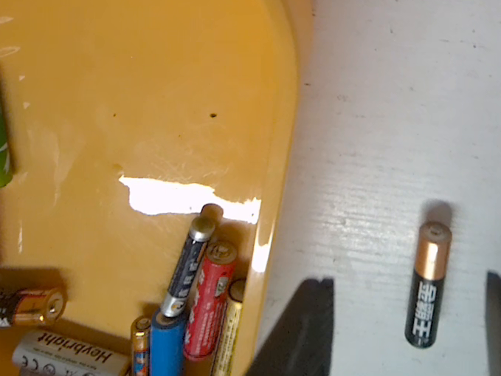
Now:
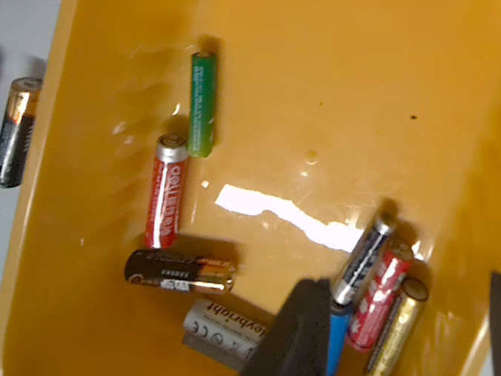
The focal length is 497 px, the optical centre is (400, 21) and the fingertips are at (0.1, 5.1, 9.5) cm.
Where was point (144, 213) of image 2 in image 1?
out of view
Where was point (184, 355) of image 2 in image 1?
out of view
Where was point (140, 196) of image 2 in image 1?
out of view
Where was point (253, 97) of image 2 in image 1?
[45, 117]
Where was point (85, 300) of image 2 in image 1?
out of view
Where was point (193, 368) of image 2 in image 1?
out of view
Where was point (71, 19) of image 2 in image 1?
out of view
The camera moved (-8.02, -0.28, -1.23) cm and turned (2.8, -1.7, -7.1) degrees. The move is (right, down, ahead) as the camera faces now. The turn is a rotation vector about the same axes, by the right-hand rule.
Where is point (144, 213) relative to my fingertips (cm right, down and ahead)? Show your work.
Match in image 1: out of view, so can't triangulate
Estimated depth ≈ 23.1 cm
Right of the camera ≈ -12.0 cm
Down from the camera ≈ 8.3 cm
Offset = (right, down, depth) - fingertips = (-12.0, 8.3, 23.1) - (0.1, 5.1, 9.5) = (-12.1, 3.2, 13.6) cm
Between the fingers? no
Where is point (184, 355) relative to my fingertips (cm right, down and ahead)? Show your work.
Match in image 1: out of view, so can't triangulate
Estimated depth ≈ 23.1 cm
Right of the camera ≈ -10.1 cm
Down from the camera ≈ 14.5 cm
Offset = (right, down, depth) - fingertips = (-10.1, 14.5, 23.1) - (0.1, 5.1, 9.5) = (-10.2, 9.4, 13.6) cm
Between the fingers? no
